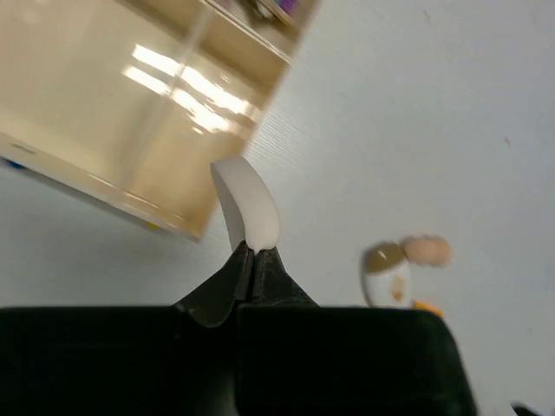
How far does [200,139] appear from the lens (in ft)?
1.089

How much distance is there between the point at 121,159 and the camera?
0.311m

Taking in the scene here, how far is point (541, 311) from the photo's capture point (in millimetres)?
539

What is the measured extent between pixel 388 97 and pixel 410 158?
0.078 meters

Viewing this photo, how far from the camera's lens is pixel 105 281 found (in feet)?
1.070

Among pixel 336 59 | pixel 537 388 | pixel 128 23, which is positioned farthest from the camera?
pixel 537 388

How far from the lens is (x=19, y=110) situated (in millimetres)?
281

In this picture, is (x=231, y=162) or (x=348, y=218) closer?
(x=231, y=162)

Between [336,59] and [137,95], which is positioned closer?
[137,95]

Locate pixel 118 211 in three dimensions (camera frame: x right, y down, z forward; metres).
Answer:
(-0.144, 0.001, 0.321)

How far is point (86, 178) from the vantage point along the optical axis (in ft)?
0.911

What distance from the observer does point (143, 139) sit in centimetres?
31.4

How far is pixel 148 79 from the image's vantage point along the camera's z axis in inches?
12.13

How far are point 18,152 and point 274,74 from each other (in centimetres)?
20.9

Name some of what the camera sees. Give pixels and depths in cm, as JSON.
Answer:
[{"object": "wooden tray", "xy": [130, 113], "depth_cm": 30.7}]

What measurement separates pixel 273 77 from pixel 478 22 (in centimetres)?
30.1

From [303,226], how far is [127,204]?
0.637 ft

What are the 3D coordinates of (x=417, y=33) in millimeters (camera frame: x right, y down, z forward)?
(171, -207, 392)
